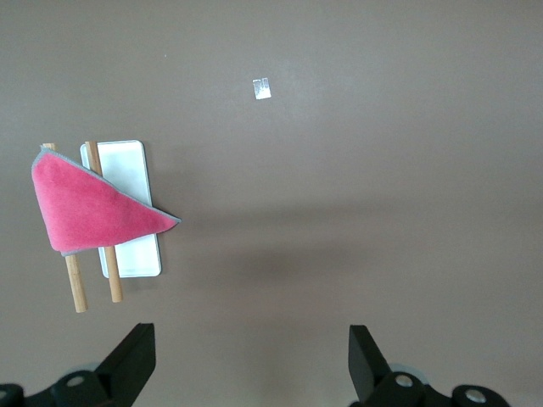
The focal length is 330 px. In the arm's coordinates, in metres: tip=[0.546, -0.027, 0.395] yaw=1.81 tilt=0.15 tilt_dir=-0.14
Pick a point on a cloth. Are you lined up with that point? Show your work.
Cloth: at (87, 214)
Spot straight below the gripper: (281, 190)
Error right in the image ≈ -0.261 m
Error up in the image ≈ -0.007 m
Image right, in the arm's axes = (cos(yaw), sin(yaw)) = (cos(1.81), sin(1.81)) = (-0.237, 0.972)
Image up, in the arm's axes = (-sin(yaw), cos(yaw)) = (-0.972, -0.237)
Move = error right × image right + error up × image up = -0.261 × (-0.237, 0.972) + (-0.007) × (-0.972, -0.237) = (0.069, -0.252) m
New position = tip + move = (0.546, -0.027) + (0.069, -0.252) = (0.615, -0.279) m
Distance to move = √(0.069² + (-0.252)²) = 0.261 m
Lined up (within 0.02 m)? 0.261 ≥ 0.02, so no
